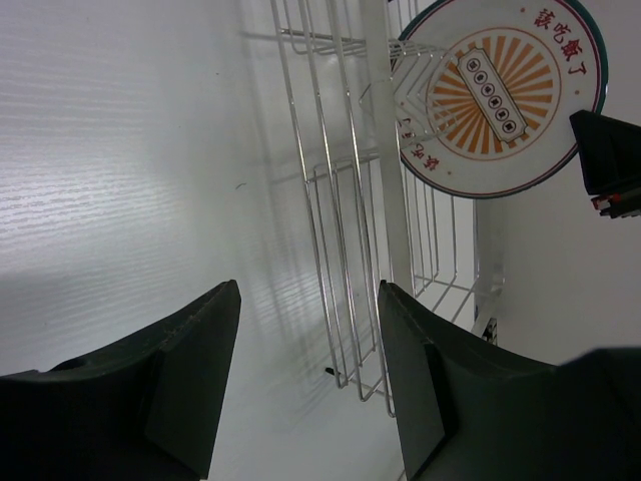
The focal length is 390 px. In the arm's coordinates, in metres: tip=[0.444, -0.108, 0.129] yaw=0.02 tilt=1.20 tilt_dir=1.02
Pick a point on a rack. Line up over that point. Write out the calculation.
Rack: pixel (406, 241)
Spot straight below the gripper: (139, 279)
Gap right in the picture ≈ 0.120 m
Gap up in the picture ≈ 0.022 m
Picture right, in the arm's axes = (cos(yaw), sin(yaw)) = (cos(0.02), sin(0.02)) = (1.000, 0.020)
Picture up, in the arm's axes = (-sin(yaw), cos(yaw)) = (-0.020, 1.000)
Move = gap right × picture right + gap up × picture up = 0.120 × (1.000, 0.020) + 0.022 × (-0.020, 1.000) = (0.120, 0.024) m
Target = tip + move = (0.444, -0.108) + (0.120, 0.024) = (0.564, -0.084) m
Distance to move = √(0.120² + 0.024²) = 0.122 m
Lined up to begin with (within 0.02 m)? 0.122 ≥ 0.02, so no
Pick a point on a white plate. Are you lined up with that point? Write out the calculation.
White plate: pixel (528, 65)
Spot straight below the gripper: (139, 279)
Gap right in the picture ≈ 0.299 m
Gap up in the picture ≈ 0.194 m
Picture right, in the arm's axes = (cos(yaw), sin(yaw)) = (cos(0.02), sin(0.02)) = (1.000, 0.020)
Picture up, in the arm's axes = (-sin(yaw), cos(yaw)) = (-0.020, 1.000)
Move = gap right × picture right + gap up × picture up = 0.299 × (1.000, 0.020) + 0.194 × (-0.020, 1.000) = (0.295, 0.200) m
Target = tip + move = (0.444, -0.108) + (0.295, 0.200) = (0.739, 0.092) m
Distance to move = √(0.295² + 0.200²) = 0.356 m
Lined up (within 0.02 m)? 0.356 ≥ 0.02, so no
